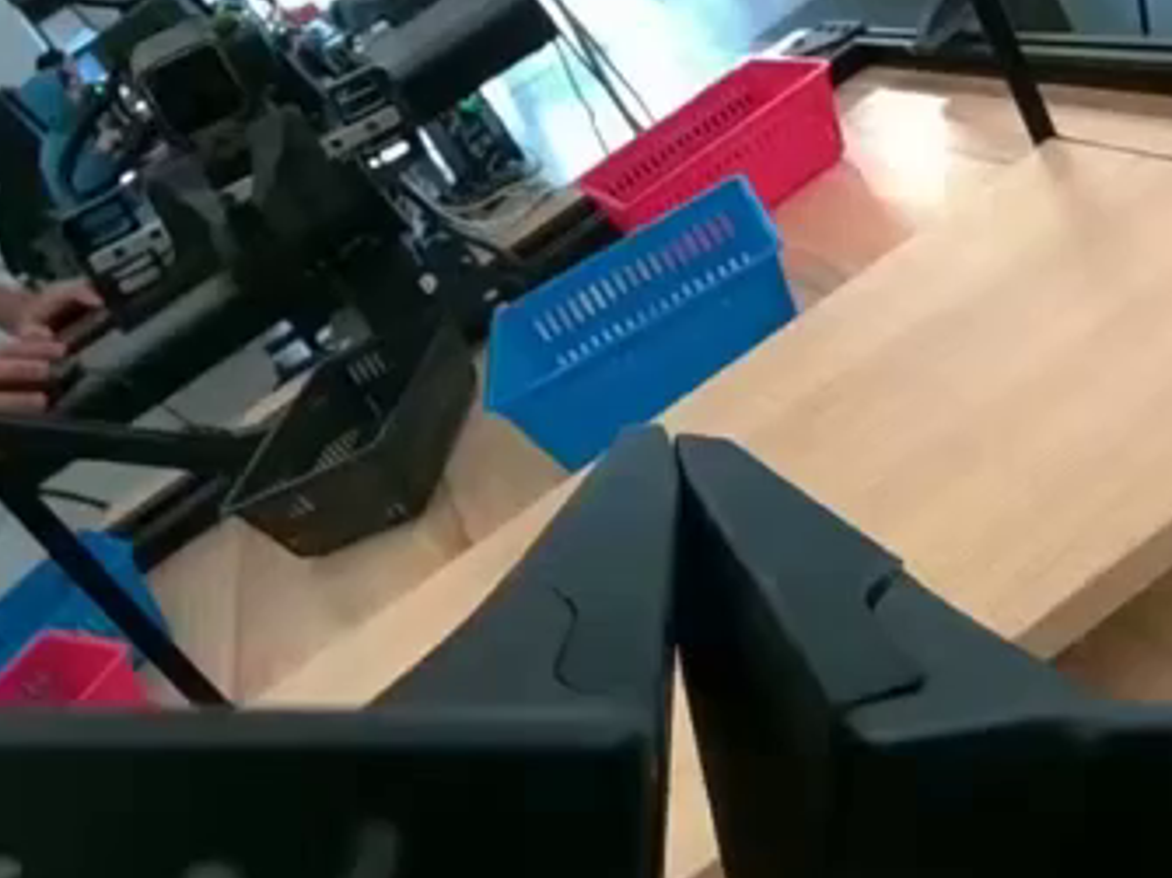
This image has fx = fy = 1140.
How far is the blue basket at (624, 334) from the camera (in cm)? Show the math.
True span ≈ 11.6 cm
Opposite edges: (500, 411), (775, 251)
Span in the image = √((775 - 500)² + (411 - 251)²) = 318 px
Distance = focal length · true span / span in the image = 1140 · 11.6 / 318 = 41.6 cm
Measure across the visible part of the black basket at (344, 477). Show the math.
True span ≈ 16.6 cm
Opposite edges: (290, 551), (447, 327)
Span in the image = √((447 - 290)² + (551 - 327)²) = 274 px
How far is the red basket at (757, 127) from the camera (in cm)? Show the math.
True span ≈ 15.5 cm
Opposite edges: (623, 229), (830, 85)
Span in the image = √((830 - 623)² + (229 - 85)²) = 252 px
Distance = focal length · true span / span in the image = 1140 · 15.5 / 252 = 70.1 cm
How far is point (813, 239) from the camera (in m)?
0.636
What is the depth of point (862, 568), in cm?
7.5
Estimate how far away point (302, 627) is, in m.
0.572
